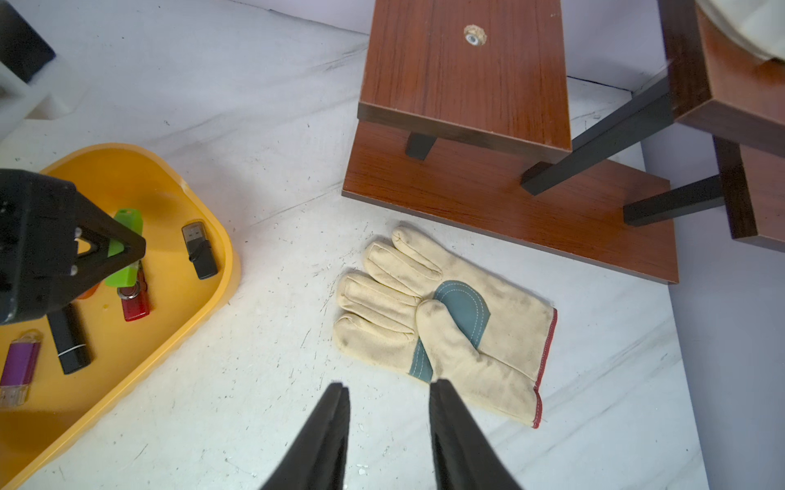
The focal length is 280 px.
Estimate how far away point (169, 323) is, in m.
0.259
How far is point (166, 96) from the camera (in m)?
0.312
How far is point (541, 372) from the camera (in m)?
0.311
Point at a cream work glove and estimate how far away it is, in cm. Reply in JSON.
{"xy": [446, 327], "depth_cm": 29.0}
